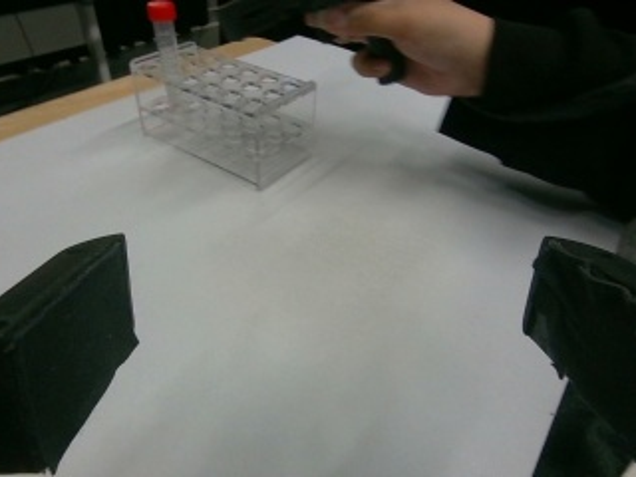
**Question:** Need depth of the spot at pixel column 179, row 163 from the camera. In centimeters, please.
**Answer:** About 39.5 cm.

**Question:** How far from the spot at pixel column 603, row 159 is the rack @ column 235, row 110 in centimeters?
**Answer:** Close to 27.9 cm.

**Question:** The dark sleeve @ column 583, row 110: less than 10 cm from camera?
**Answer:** No

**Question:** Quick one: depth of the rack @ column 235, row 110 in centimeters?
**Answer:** Close to 33.7 cm.

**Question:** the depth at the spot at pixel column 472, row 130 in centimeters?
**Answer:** Depth: 36.4 cm.

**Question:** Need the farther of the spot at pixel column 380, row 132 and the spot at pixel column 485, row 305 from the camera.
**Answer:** The spot at pixel column 380, row 132 lies farther out.

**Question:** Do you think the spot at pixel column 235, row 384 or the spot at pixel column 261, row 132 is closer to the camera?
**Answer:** That would be the spot at pixel column 235, row 384.

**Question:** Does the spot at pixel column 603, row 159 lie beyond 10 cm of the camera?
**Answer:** Yes

